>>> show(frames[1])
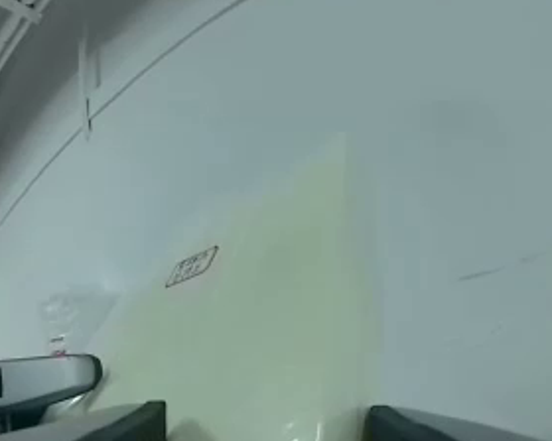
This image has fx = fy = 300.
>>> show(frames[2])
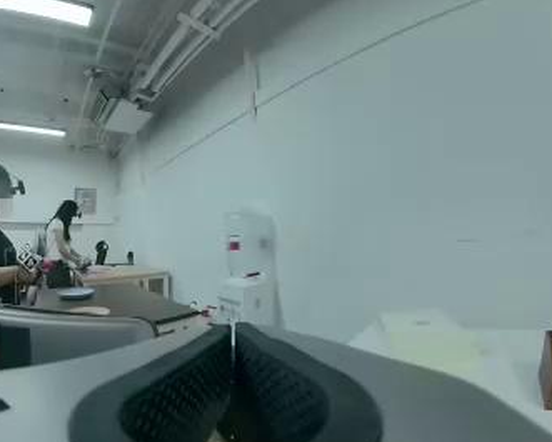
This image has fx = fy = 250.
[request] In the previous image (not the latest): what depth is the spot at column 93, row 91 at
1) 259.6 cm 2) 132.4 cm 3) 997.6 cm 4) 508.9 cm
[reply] 2)
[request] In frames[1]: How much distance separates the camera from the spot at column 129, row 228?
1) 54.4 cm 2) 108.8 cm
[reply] 2)
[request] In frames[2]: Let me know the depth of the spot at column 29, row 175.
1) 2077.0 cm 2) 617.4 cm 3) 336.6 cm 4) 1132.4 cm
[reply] 3)
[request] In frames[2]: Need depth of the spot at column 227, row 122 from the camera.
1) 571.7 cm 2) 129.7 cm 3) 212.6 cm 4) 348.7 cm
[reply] 3)
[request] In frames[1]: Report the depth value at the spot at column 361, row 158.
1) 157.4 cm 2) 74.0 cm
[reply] 2)
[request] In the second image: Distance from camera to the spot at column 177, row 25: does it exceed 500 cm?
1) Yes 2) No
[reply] 2)
